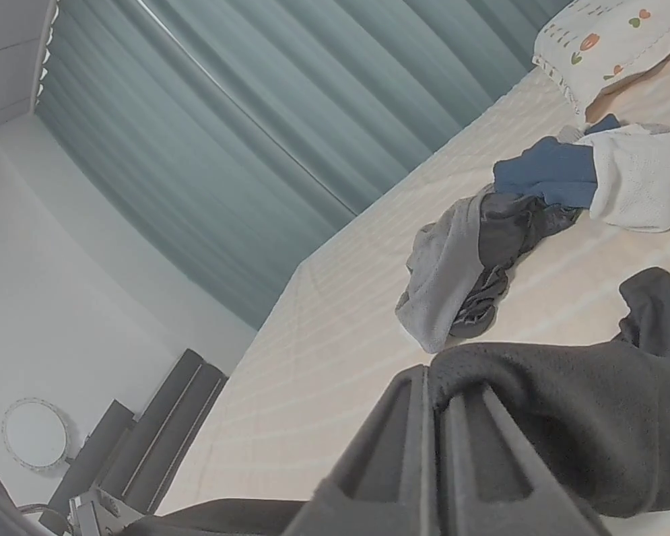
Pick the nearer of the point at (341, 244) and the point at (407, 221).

The point at (407, 221)

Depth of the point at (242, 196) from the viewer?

7.2 ft

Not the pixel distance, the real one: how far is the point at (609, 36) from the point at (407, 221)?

2.3 ft

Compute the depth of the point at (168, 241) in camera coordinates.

9.3 ft

